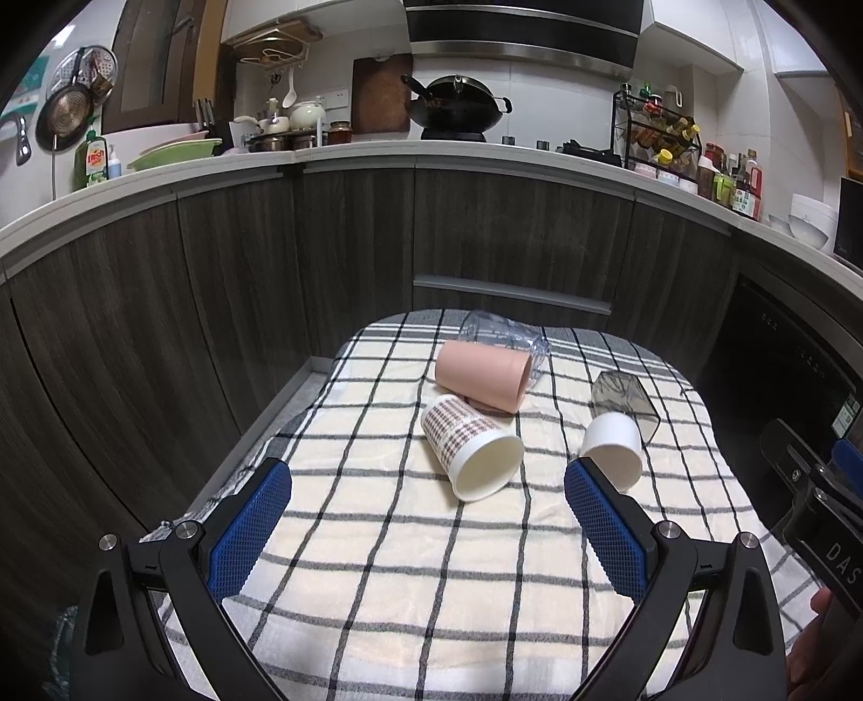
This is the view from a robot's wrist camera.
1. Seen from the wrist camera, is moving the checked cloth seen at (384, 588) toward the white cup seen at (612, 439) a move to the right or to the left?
right
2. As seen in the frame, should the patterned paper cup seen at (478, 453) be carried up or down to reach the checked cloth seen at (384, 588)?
down
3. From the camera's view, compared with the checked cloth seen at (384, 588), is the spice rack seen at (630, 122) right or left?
right
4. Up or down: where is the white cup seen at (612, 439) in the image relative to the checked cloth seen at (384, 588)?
up
